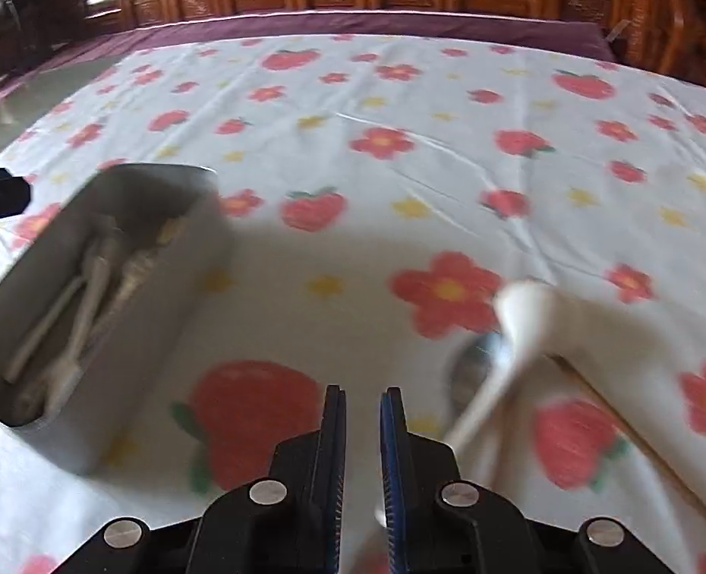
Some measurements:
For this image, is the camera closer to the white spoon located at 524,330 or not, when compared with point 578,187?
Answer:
yes
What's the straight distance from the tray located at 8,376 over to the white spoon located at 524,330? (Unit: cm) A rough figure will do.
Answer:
33 cm
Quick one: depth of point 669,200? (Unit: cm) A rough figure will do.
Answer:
32 cm
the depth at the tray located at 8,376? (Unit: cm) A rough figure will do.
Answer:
25 cm
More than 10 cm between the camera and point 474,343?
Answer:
yes
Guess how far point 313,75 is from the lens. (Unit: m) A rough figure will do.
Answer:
0.53 m
